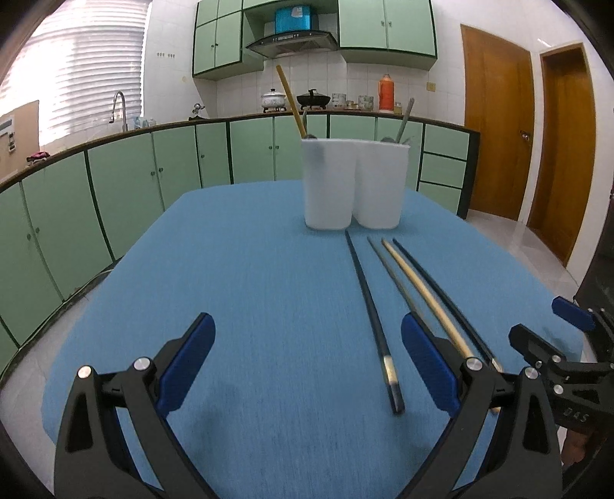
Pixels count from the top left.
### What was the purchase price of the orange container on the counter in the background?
The photo cannot show its price.

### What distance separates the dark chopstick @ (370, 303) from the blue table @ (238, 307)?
around 0.11m

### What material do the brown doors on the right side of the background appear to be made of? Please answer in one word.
Wood

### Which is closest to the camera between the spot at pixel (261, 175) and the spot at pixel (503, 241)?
the spot at pixel (503, 241)

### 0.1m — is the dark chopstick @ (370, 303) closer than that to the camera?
no

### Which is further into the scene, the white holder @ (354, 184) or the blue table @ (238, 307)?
the white holder

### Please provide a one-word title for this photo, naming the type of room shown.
Kitchen

